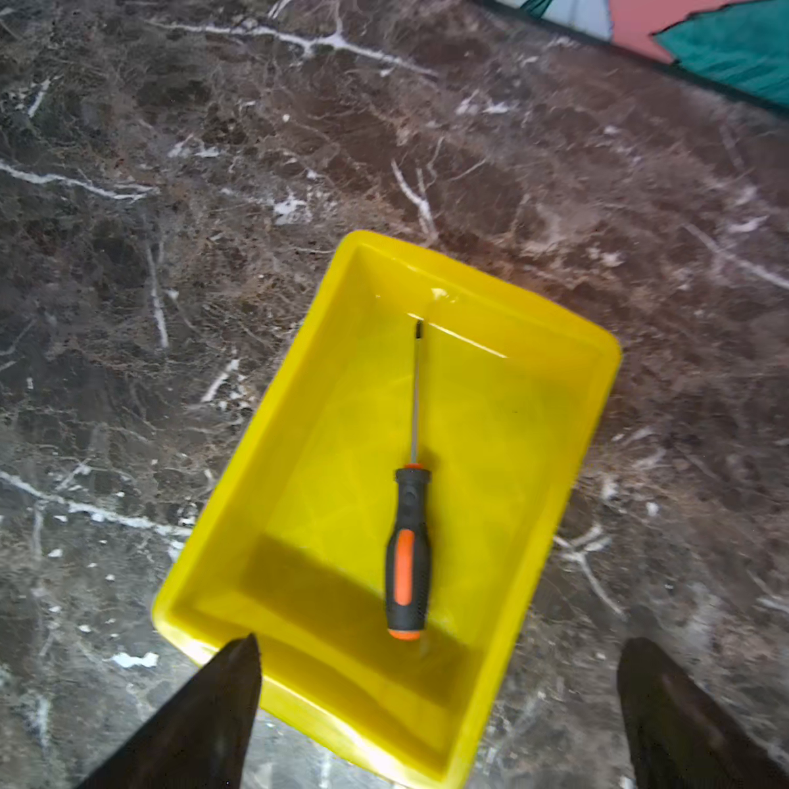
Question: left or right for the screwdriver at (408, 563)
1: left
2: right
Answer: 1: left

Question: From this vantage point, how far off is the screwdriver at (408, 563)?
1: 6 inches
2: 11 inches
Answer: 2: 11 inches

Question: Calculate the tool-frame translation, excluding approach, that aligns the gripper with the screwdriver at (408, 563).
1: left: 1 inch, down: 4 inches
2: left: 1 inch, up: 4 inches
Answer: 1: left: 1 inch, down: 4 inches

